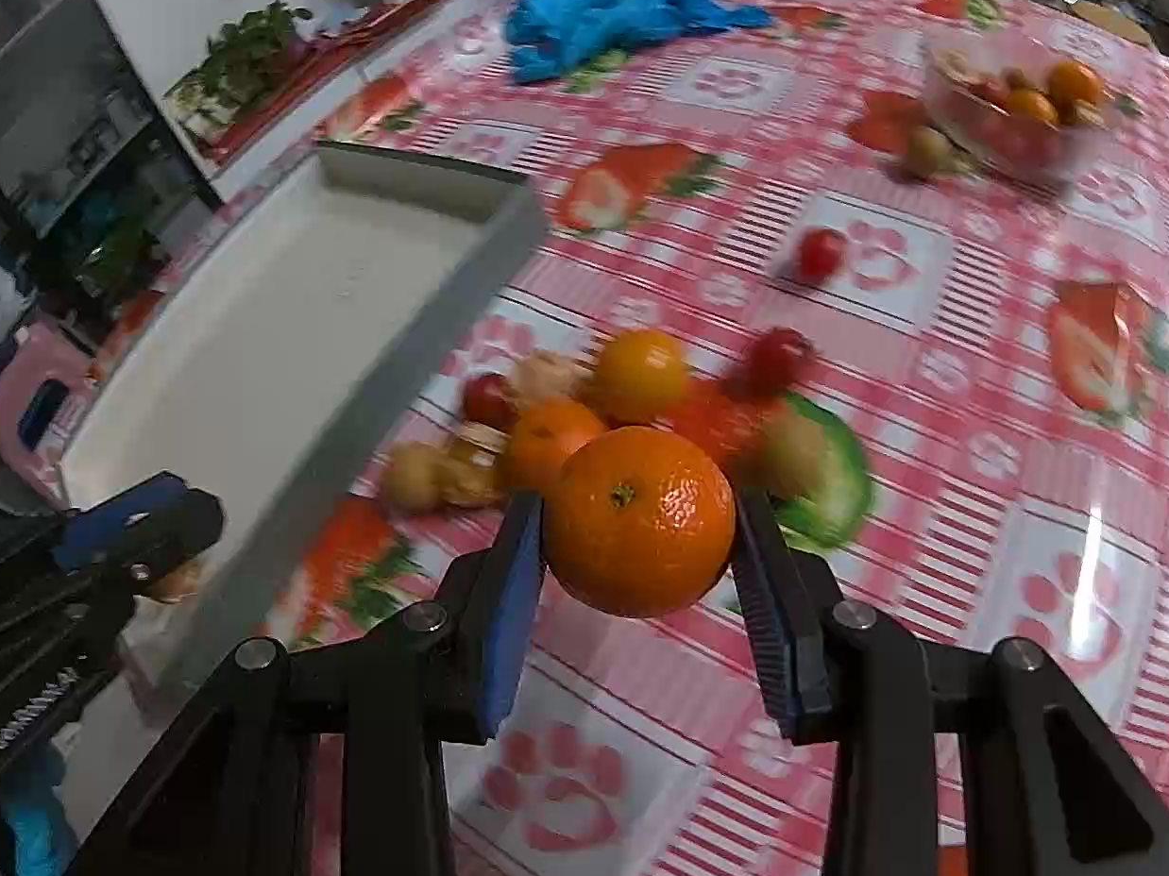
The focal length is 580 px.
Operator: the orange at 642,506 broader than 21 mm
Robot: Yes.
